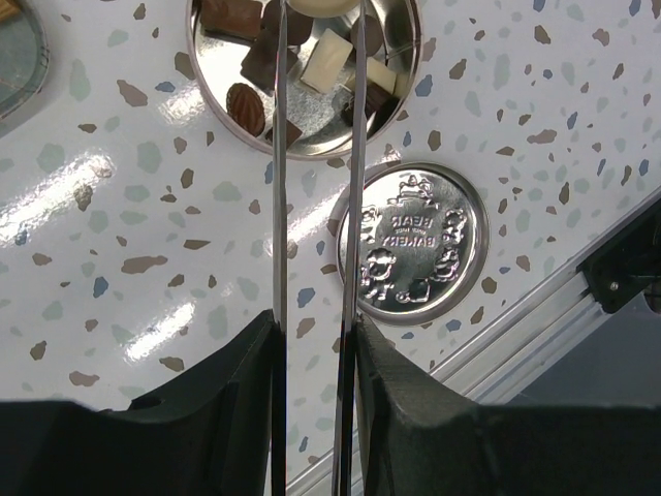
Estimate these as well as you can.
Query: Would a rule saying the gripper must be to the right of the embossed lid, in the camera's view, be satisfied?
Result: No
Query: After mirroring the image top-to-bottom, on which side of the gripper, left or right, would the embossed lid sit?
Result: Right
